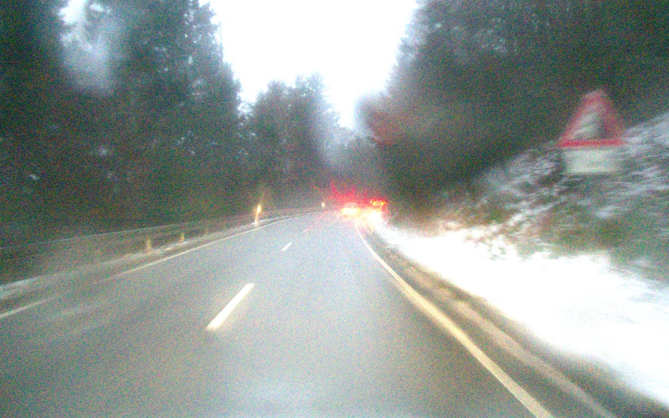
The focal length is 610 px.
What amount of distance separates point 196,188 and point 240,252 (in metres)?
25.5

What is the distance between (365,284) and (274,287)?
75.5 inches

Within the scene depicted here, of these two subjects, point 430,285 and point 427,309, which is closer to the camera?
point 427,309

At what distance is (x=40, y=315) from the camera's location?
821 cm

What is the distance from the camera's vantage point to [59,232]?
69.2 ft

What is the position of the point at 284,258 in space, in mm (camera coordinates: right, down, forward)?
(-1471, 1369, 17779)

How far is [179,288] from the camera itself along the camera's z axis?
36.0 ft

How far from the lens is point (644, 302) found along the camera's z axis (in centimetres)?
922

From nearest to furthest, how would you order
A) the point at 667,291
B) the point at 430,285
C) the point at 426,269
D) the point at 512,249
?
the point at 667,291
the point at 430,285
the point at 426,269
the point at 512,249

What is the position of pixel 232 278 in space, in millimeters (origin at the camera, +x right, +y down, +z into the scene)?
(-2012, 1322, 12073)

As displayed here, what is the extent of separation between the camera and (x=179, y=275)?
1278cm

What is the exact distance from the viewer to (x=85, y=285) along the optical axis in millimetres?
11279

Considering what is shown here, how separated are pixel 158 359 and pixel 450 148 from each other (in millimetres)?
35378

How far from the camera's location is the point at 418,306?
9.43 meters

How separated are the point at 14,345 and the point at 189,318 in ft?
7.23

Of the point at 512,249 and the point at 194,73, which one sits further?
the point at 194,73

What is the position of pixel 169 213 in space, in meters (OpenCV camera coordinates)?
(-11.52, 0.30, 42.60)

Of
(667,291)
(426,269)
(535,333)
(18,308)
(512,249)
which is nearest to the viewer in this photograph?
(535,333)

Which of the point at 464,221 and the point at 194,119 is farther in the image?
the point at 194,119

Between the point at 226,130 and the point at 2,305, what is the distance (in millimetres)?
51079

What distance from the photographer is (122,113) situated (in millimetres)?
24843

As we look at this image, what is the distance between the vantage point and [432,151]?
4384 cm

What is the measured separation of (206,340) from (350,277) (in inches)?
246
